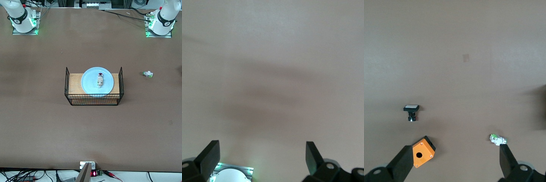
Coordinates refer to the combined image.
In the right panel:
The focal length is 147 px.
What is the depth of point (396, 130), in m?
0.579
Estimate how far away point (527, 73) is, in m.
0.579
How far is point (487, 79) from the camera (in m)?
0.574
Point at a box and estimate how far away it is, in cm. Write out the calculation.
Location: (423, 153)
Opposite edges: (415, 142), (427, 160)
Size in the image = sqrt((427 - 415)^2 + (160 - 142)^2) = 22 px
Actual size ≈ 8.1 cm
Depth = focal length * actual size / size in the image = 147 * 8.1 / 22 = 54.1 cm
